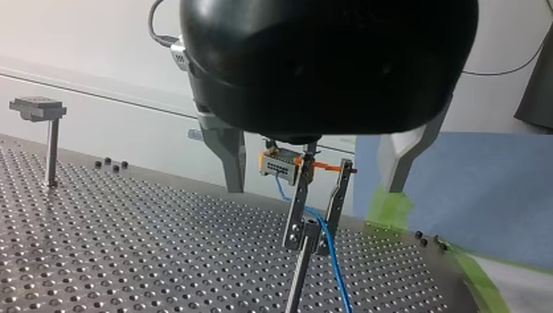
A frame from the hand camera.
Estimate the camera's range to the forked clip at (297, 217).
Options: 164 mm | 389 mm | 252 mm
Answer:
252 mm
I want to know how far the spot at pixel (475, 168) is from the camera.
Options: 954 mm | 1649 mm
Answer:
954 mm
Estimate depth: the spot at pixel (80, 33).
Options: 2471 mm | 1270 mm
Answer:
1270 mm
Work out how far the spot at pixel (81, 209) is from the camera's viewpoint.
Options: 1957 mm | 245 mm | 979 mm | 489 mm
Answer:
489 mm
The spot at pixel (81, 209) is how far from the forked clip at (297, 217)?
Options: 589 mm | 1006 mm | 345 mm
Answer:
345 mm
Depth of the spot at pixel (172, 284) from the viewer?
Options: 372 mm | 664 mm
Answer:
372 mm
